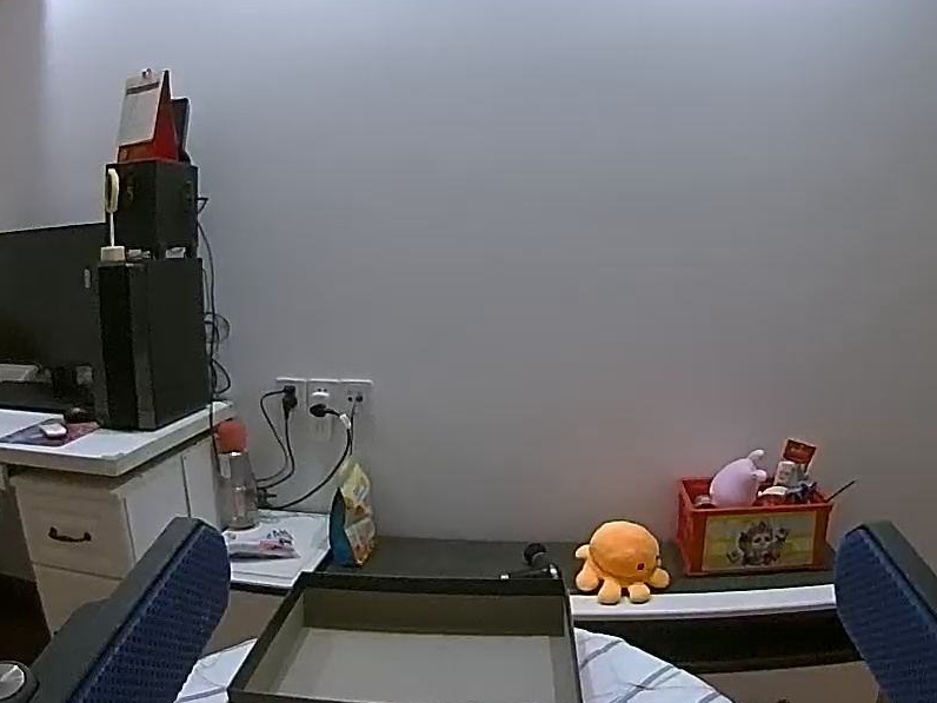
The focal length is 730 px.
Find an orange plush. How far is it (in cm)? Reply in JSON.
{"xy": [623, 552], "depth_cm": 138.8}
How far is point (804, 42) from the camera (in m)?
1.573
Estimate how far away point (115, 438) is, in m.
1.310
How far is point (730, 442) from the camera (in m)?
1.658
